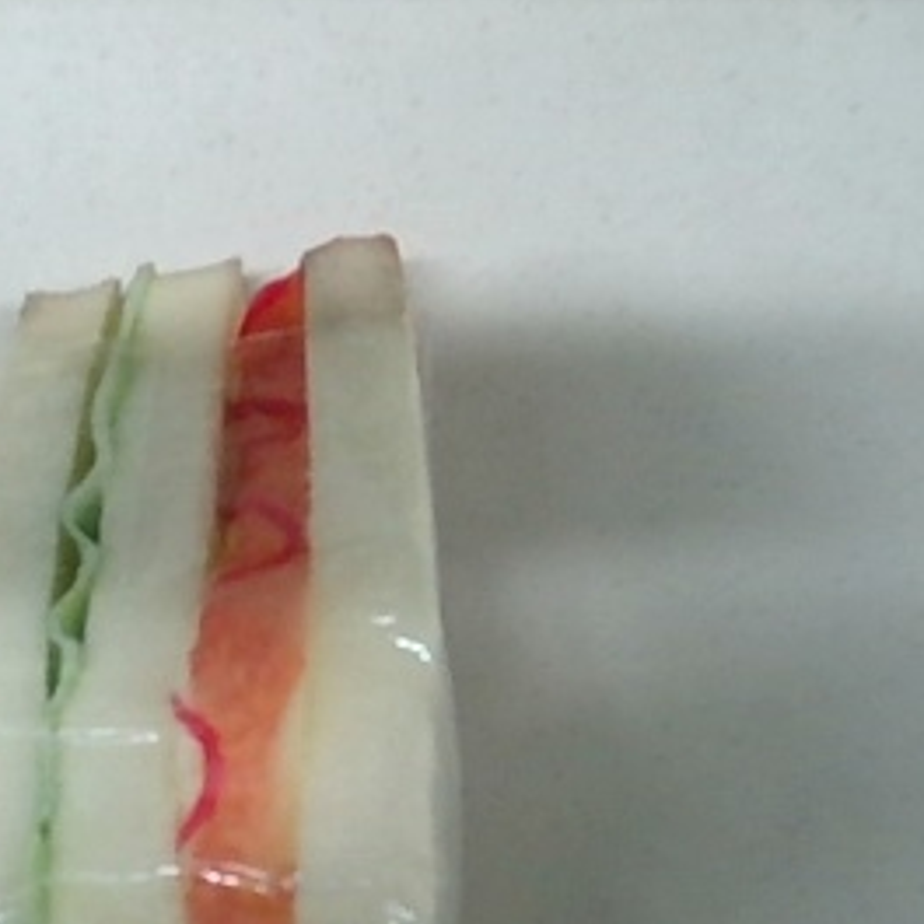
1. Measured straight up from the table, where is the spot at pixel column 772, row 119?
0 mm
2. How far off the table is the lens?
178 mm
